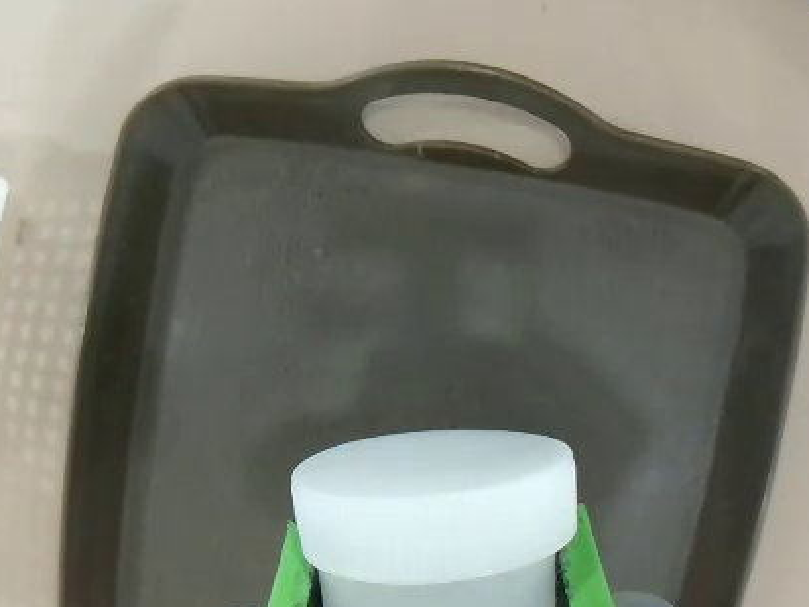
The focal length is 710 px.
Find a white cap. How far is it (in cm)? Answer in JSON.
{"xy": [422, 507], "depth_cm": 11.9}
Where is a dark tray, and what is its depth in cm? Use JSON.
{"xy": [308, 288], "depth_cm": 29.3}
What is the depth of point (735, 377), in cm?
28.0
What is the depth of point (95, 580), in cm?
29.3
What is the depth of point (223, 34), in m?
0.294
